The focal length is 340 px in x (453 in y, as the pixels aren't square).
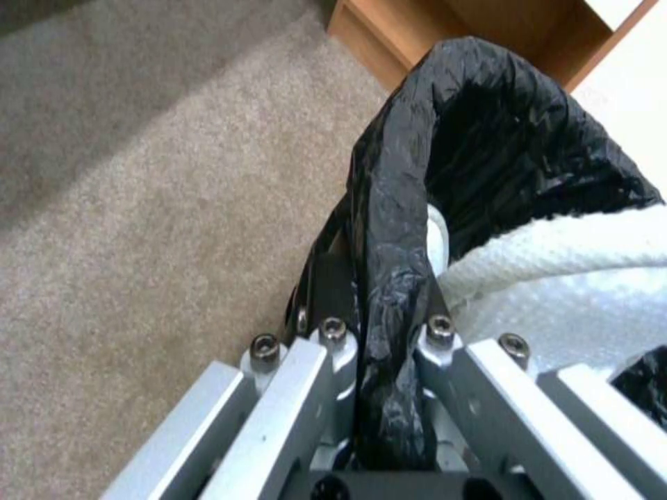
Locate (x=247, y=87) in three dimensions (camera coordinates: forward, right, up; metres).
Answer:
(0.515, -0.126, 0.184)

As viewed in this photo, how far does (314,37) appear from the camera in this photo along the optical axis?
0.634 metres

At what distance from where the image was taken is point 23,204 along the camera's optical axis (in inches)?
13.11

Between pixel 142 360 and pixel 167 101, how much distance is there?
259mm

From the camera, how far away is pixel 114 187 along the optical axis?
375mm

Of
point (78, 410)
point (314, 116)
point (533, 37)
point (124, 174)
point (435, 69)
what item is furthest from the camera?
point (533, 37)

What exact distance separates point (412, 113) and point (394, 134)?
0.014 meters

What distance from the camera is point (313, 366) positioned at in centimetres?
7.9

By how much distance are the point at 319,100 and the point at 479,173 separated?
42.0cm

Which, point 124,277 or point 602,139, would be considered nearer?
point 602,139

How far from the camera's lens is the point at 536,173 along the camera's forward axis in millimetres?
190

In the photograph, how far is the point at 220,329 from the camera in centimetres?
36.6

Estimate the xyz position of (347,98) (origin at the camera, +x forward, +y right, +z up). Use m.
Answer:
(0.606, 0.031, 0.201)

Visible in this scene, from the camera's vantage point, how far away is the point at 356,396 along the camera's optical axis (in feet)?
0.301

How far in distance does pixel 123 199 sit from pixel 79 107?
0.106 meters

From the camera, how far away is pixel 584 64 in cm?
51.4

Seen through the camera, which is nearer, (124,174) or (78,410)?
(78,410)

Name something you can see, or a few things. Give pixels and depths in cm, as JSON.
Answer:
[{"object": "black bag", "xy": [389, 292], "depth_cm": 9.9}]
